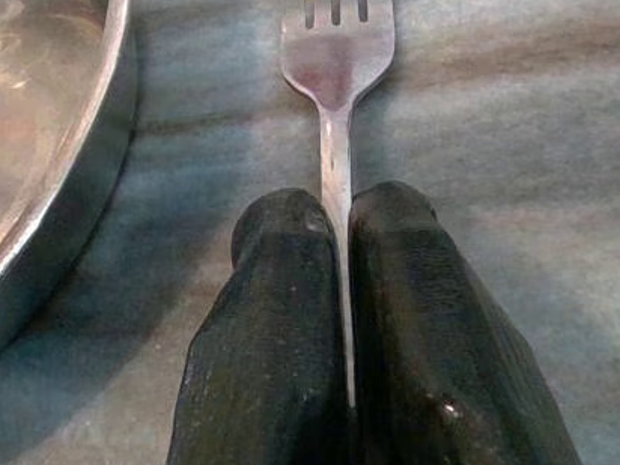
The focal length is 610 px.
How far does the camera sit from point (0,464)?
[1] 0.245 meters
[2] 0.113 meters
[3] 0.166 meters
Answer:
2
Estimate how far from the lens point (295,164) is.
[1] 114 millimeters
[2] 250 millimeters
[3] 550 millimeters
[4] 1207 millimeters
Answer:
1
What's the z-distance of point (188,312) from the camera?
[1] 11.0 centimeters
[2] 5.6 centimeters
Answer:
1
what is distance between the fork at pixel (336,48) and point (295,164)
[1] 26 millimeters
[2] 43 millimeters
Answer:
1
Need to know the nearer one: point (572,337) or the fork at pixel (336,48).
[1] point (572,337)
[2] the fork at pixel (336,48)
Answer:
1
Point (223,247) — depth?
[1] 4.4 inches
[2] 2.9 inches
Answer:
1
